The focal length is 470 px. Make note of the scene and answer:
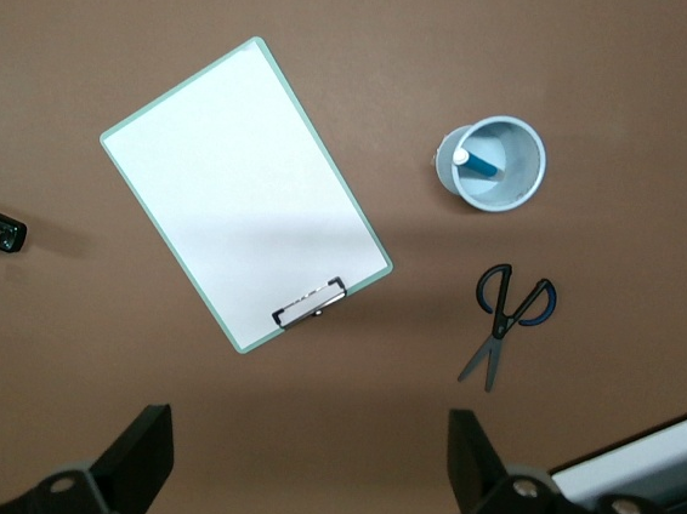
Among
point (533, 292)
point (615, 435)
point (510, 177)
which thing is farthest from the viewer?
point (615, 435)

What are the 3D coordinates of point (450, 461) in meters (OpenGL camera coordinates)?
(0.033, -0.063, -0.145)

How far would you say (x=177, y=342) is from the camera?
589 millimetres

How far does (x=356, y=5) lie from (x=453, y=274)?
0.325 metres

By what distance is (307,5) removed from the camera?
509 mm

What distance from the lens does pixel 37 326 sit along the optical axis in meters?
0.588

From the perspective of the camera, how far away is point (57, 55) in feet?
1.719

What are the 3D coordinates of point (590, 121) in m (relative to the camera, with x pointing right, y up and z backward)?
(0.281, 0.154, -0.527)

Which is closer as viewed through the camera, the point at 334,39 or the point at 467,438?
the point at 467,438

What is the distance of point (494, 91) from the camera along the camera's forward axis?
52.3 centimetres

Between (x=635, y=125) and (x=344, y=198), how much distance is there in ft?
1.124

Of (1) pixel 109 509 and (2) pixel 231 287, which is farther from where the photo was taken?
(2) pixel 231 287

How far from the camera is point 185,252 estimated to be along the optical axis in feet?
1.853

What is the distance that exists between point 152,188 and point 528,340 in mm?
490

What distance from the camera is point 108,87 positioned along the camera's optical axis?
1.740 ft

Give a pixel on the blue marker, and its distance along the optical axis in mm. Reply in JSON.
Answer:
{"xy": [478, 164], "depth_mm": 463}

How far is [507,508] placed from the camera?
99 mm

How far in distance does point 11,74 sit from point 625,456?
86.8 centimetres
